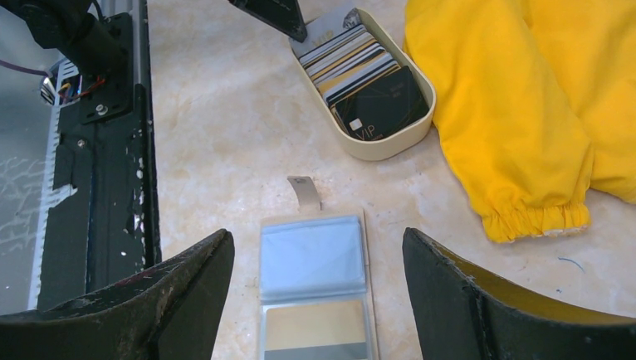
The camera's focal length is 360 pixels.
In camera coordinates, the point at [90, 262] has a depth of 38.1 centimeters.
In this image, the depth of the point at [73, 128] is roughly 47.2 centimeters.
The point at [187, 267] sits 10.1 centimeters from the camera.
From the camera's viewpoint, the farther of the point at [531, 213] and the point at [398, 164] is the point at [398, 164].
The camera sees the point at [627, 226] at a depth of 29.5 centimeters.
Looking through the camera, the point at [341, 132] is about 34.1 centimeters away.
